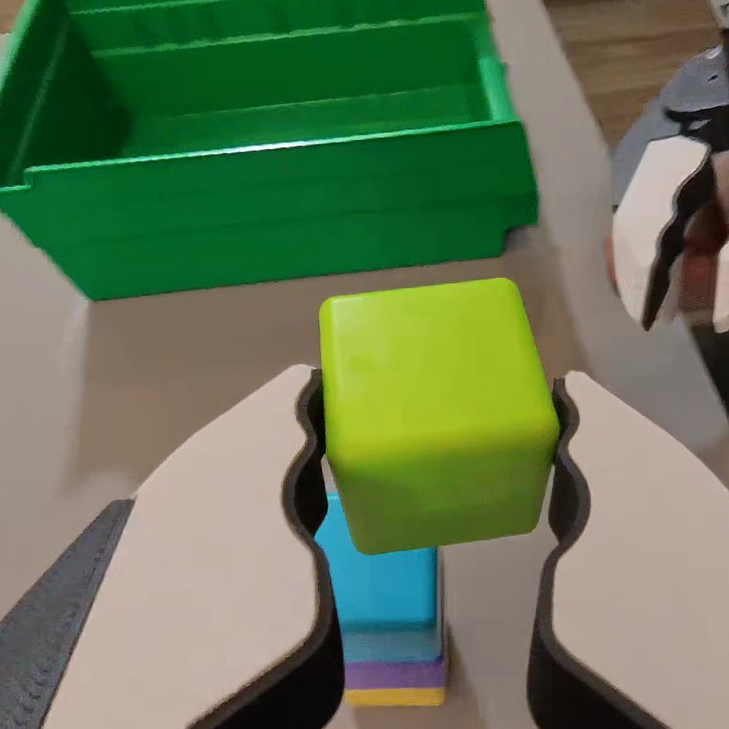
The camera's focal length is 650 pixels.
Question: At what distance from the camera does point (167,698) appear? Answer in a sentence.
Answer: Point (167,698) lies at roughly 6.6 cm from the camera.

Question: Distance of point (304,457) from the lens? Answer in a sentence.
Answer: Point (304,457) appears at a camera distance of 10.3 cm.

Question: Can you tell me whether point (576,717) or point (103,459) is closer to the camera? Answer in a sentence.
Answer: Of point (576,717) and point (103,459), the shallower in depth is point (576,717).

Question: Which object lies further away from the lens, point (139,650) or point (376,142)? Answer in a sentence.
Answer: Looking at point (139,650) and point (376,142), the one further back is point (376,142).

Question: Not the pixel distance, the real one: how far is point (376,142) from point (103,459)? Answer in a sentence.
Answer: Taking depth into account, point (376,142) and point (103,459) are 21.9 cm apart.

